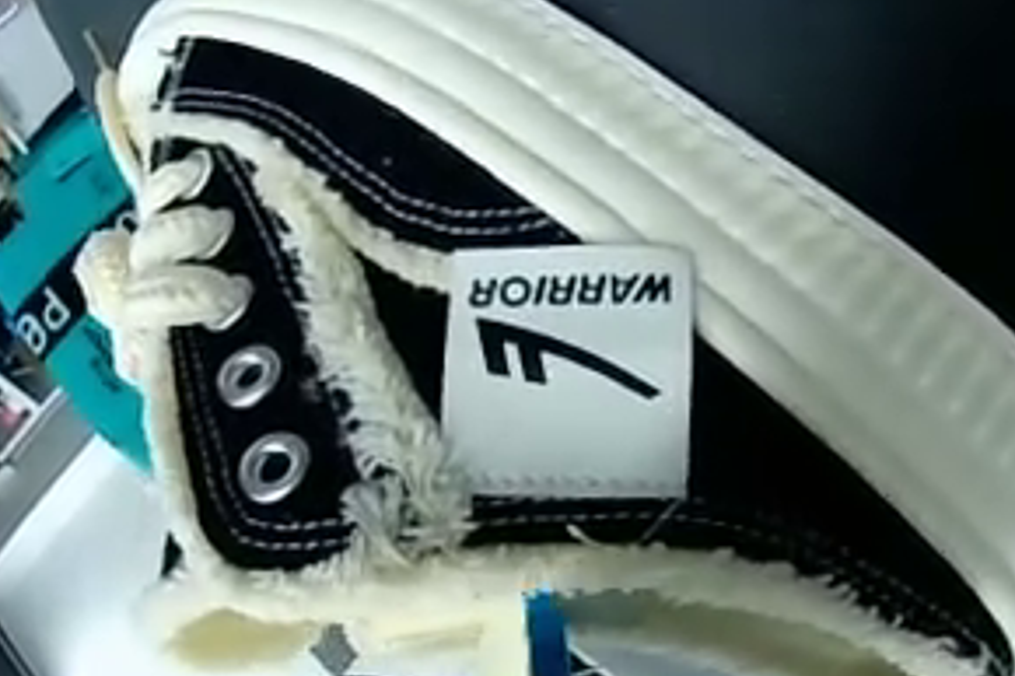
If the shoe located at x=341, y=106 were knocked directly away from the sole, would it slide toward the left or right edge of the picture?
left
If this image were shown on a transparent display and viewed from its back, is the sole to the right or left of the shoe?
left
